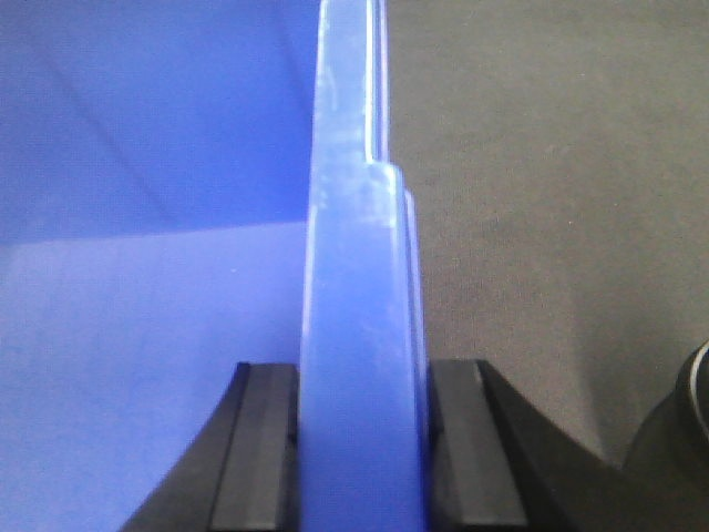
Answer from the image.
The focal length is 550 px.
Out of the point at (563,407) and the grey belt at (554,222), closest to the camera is the point at (563,407).
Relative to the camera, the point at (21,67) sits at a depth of 24.5cm.
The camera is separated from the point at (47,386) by 30.1cm.
